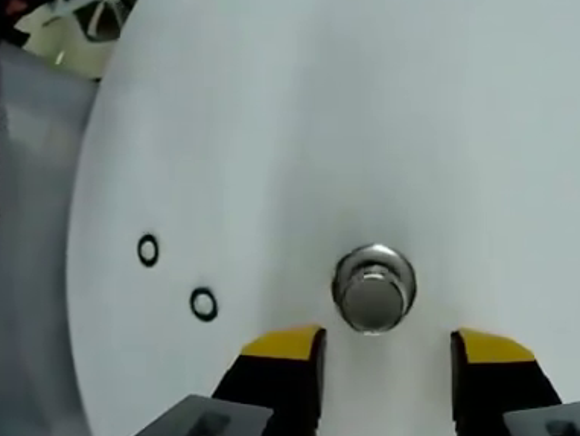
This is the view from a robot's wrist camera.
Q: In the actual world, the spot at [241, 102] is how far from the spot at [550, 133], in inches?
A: My estimate is 7.0 inches.
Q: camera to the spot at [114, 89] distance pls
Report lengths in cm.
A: I'd say 21.8 centimetres.
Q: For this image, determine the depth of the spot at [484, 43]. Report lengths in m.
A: The spot at [484, 43] sits about 0.145 metres away.
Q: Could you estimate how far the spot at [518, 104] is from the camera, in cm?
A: Close to 13.6 centimetres.
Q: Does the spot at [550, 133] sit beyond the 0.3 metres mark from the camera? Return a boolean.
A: false
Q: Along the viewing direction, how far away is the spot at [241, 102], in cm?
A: Estimated at 18.0 centimetres.
